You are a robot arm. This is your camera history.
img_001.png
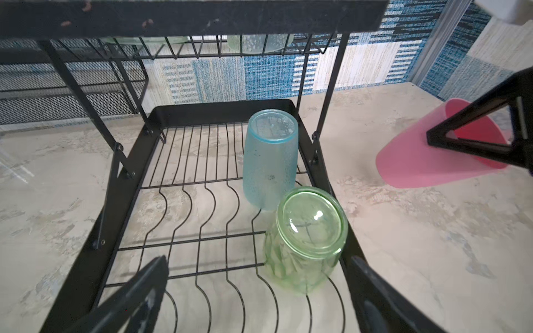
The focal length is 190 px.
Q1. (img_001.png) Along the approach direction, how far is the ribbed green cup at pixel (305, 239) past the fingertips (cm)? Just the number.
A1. 5.0

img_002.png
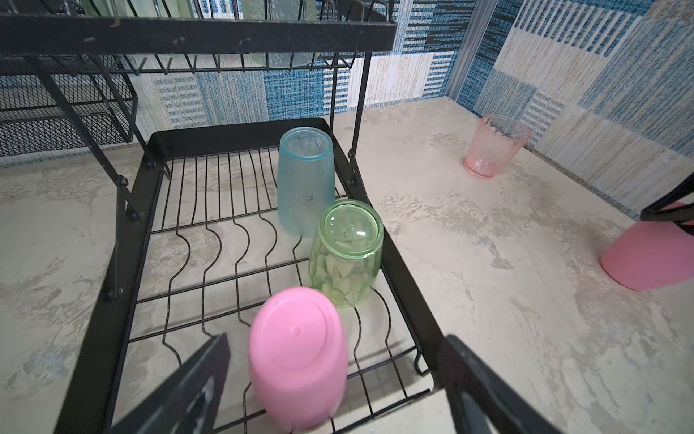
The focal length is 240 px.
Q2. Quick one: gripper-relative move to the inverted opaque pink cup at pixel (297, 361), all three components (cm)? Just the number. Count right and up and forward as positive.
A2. [-2.0, -5.0, 2.9]

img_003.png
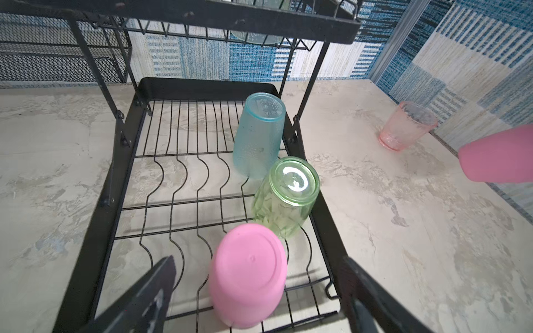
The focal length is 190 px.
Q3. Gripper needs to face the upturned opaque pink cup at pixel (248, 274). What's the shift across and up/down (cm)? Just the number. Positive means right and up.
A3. [-0.5, -5.0]

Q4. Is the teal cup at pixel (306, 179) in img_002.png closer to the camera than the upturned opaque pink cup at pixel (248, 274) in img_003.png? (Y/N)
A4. N

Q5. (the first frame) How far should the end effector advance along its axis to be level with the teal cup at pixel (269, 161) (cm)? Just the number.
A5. 12.7

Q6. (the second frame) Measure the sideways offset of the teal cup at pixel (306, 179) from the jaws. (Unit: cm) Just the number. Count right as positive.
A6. -2.6

